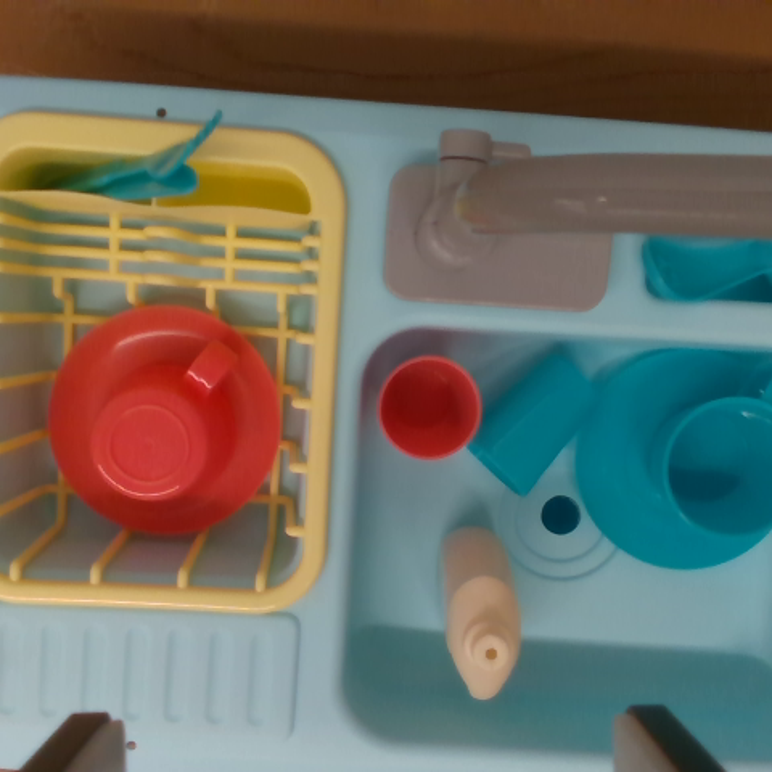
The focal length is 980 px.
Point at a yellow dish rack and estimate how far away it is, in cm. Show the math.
Pixel: (53, 261)
Opposite edges: (132, 605), (156, 122)
Size in the image = √((156 - 132)² + (605 - 122)²) = 484 px
Actual size ≈ 18.4 cm
Distance = focal length · actual size / size in the image = 980 · 18.4 / 484 = 37.3 cm
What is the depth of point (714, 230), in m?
0.22
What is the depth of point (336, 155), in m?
0.37
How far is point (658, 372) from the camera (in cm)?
43.8
